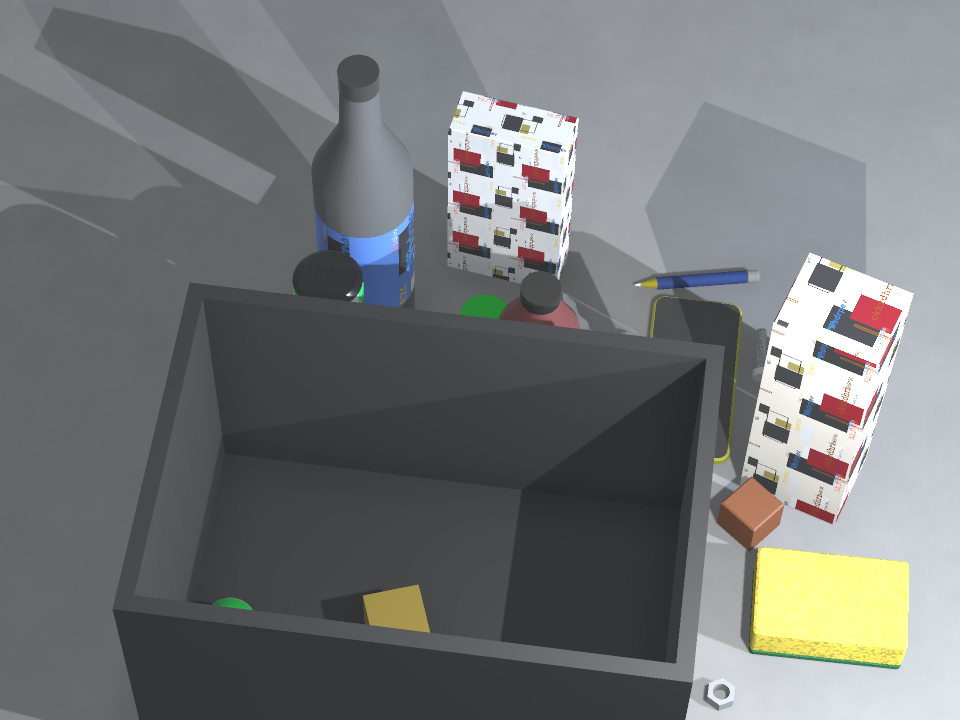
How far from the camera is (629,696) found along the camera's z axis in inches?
64.51

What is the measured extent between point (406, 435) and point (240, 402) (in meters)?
0.127

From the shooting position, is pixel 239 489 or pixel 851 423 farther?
pixel 239 489

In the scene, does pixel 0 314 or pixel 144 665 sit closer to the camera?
pixel 144 665

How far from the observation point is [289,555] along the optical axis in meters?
1.899

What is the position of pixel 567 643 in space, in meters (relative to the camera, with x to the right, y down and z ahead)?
(0.065, 0.211, 1.862)

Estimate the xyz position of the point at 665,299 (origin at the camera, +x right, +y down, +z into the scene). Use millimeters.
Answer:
(150, -49, 2023)

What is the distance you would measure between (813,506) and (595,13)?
524 millimetres

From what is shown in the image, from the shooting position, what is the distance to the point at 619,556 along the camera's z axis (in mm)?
1902

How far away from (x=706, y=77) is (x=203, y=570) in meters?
0.630

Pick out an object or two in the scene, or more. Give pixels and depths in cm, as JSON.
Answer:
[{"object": "block", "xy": [750, 513], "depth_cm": 188.8}, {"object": "box", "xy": [824, 385], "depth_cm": 177.8}]

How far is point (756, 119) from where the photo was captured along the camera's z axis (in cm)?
213.3

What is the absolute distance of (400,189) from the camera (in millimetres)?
1853

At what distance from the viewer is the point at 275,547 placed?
1902mm

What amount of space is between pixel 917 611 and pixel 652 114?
0.505 m

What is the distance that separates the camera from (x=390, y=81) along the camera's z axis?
7.052ft

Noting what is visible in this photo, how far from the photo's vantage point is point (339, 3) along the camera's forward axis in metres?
2.195

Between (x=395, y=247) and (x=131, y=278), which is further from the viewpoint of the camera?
(x=131, y=278)
